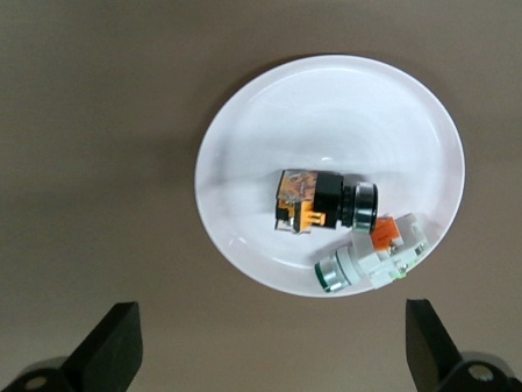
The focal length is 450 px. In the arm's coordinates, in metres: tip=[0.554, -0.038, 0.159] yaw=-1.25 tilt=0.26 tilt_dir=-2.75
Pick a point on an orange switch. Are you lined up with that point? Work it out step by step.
Orange switch: pixel (322, 199)
Where the gripper would land: (279, 145)
Offset right in the image ≈ 0.028 m
Offset up in the image ≈ -0.025 m
Image right, in the arm's axes = (cos(yaw), sin(yaw)) = (cos(-1.25), sin(-1.25)) = (0.315, -0.949)
Image up, in the arm's axes = (-sin(yaw), cos(yaw)) = (0.949, 0.315)
Move = offset right * image right + offset up * image up = 0.028 * (0.315, -0.949) + (-0.025) * (0.949, 0.315) = (-0.015, -0.034) m
New position = tip + move = (0.554, -0.038) + (-0.015, -0.034) = (0.539, -0.072) m
Length of the move = sqrt((-0.015)^2 + (-0.034)^2) = 0.037 m
Lined up (within 0.02 m)? 0.037 >= 0.02, so no
